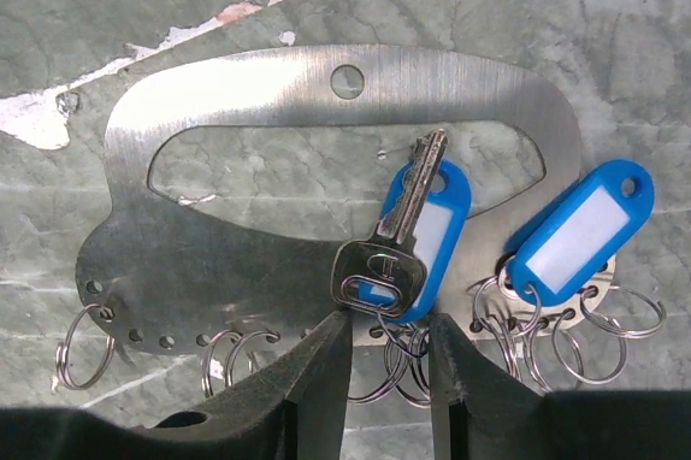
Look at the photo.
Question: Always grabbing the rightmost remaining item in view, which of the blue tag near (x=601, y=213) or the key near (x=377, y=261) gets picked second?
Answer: the key

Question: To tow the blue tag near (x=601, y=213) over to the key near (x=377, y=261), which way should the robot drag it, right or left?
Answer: left

